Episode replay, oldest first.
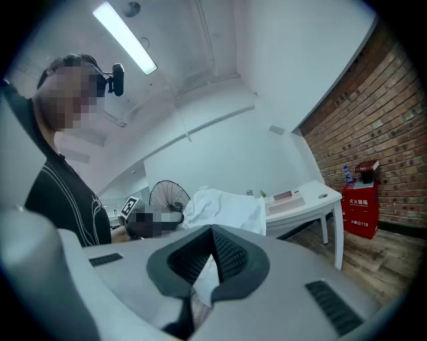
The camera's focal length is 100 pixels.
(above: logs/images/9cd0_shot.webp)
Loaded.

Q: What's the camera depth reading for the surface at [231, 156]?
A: 4.6 feet.
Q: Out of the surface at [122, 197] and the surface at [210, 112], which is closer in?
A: The surface at [210, 112].
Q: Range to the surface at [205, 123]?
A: 4.9 feet.
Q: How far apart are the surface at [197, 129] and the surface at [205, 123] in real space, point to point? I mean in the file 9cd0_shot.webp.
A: 0.6 feet.
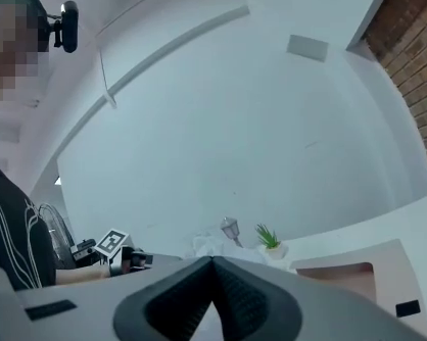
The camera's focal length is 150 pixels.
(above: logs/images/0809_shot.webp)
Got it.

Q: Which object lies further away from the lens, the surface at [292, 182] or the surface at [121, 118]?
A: The surface at [121, 118].
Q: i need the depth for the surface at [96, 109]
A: 3.5 feet.
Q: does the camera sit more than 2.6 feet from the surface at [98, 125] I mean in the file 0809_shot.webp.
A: Yes.
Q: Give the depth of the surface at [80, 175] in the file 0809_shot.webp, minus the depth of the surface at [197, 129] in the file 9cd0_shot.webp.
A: -1.5 feet.
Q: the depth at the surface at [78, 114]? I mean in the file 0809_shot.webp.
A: 3.5 feet.
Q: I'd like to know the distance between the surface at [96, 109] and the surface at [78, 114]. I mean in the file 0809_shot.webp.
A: 0.8 feet.
